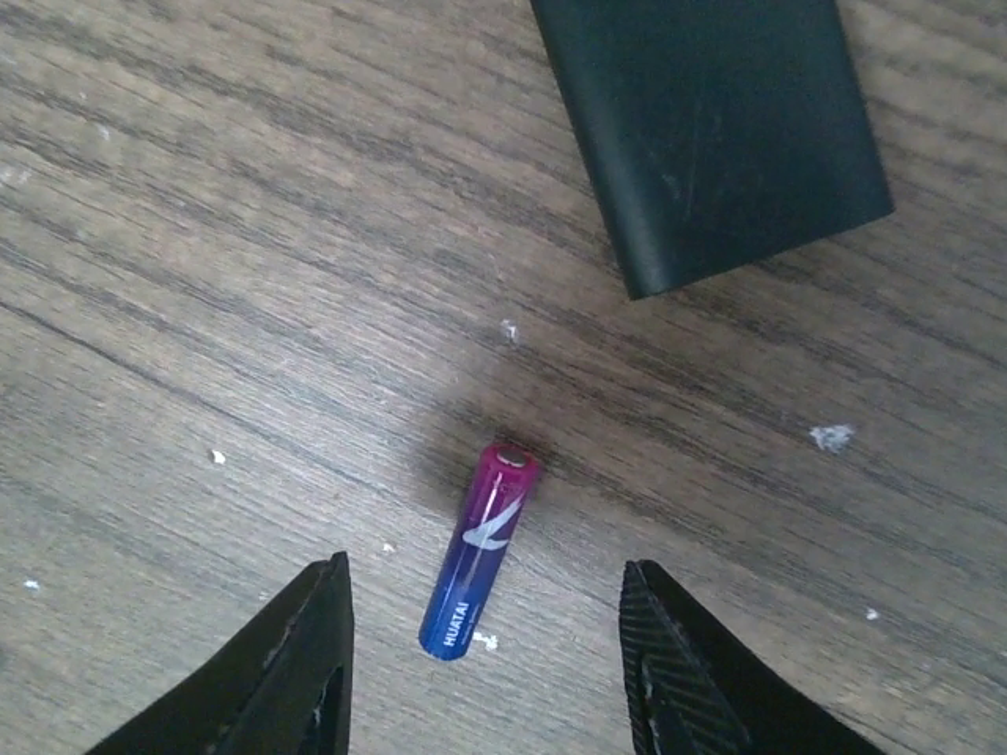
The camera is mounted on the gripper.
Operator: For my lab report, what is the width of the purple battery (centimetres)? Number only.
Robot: 1.0
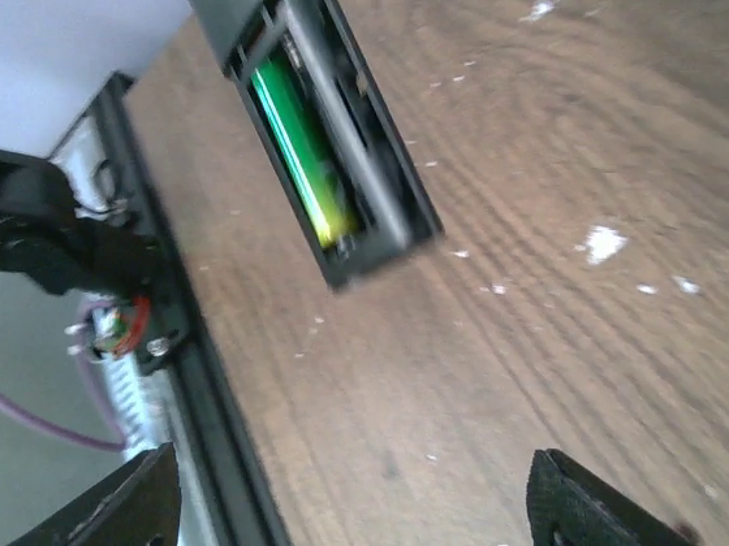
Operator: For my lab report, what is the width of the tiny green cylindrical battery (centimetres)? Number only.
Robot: 1.0
